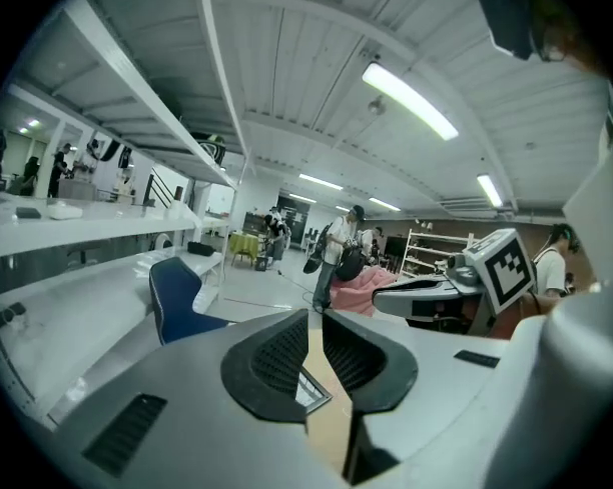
the depth at the spot at pixel (x=264, y=127), in feet? Answer: Around 7.3 feet
Find the distance between the blue chair at (x=178, y=298) and the camera. Report lengths in feet. Answer: Around 2.3 feet
What's the distance from my viewpoint to the spot at pixel (x=305, y=119), in feet? Answer: Around 6.7 feet
how far is it the spot at pixel (x=305, y=119) to the blue chair at (x=178, y=298)
Report lengths in feet. Answer: Around 9.3 feet
Between the spot at pixel (x=264, y=127) and the spot at pixel (x=400, y=142), how far is it, in feet? Answer: Around 7.7 feet
Relative to the camera, is the spot at pixel (x=263, y=263) nearer than the spot at pixel (x=299, y=243)? Answer: Yes
